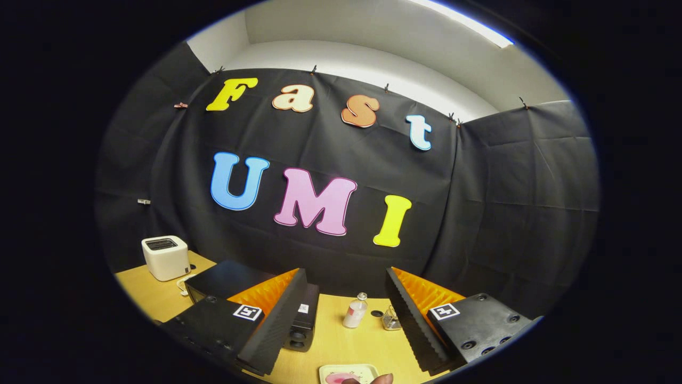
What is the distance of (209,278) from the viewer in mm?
317

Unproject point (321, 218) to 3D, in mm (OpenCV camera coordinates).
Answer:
(-116, 109, 821)

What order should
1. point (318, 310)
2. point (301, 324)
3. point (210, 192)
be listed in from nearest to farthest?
point (301, 324) → point (318, 310) → point (210, 192)

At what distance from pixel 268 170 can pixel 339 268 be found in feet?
2.16

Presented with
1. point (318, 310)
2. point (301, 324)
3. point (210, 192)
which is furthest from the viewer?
point (210, 192)

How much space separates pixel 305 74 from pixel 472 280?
1.68 meters

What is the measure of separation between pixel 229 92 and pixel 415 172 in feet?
4.33

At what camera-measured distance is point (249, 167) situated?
2.490 feet

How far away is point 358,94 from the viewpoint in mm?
867

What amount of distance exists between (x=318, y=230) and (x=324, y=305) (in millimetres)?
403

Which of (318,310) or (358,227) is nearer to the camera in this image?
(318,310)

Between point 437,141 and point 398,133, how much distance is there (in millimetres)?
295

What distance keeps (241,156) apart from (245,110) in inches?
12.98

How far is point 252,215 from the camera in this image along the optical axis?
2.491 ft

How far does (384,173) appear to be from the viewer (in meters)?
0.88

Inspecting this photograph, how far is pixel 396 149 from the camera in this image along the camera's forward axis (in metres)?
0.90

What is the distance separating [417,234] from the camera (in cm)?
91.5

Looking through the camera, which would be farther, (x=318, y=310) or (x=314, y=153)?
(x=314, y=153)

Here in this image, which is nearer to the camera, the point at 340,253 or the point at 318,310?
the point at 318,310

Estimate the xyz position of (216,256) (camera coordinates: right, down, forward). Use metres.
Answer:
(-0.708, 0.358, 0.708)

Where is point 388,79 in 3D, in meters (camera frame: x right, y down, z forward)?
(0.308, -0.990, 0.944)

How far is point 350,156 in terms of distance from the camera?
2.798ft

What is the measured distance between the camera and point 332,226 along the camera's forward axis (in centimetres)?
82.5
